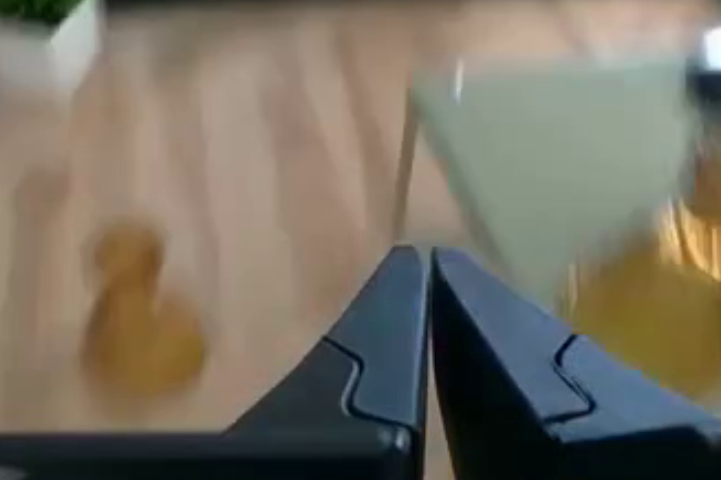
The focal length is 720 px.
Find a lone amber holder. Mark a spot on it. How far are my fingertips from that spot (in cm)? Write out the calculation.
Where the fingertips would meet: at (442, 284), depth ≈ 10.9 cm
Lone amber holder: at (142, 311), depth ≈ 36.4 cm
Forward = object depth - fingertip depth = 36.4 - 10.9 = 25.5 cm
Right of the fingertips ≈ -12.7 cm
Down from the fingertips ≈ 5.7 cm
Straight-line distance = sqrt(forward^2 + right^2 + down^2) = sqrt(25.5^2 + (-12.7)^2 + 5.7^2) = 29.1 cm
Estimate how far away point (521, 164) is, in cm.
32.7
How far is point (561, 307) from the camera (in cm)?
27.5
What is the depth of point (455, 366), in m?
0.088
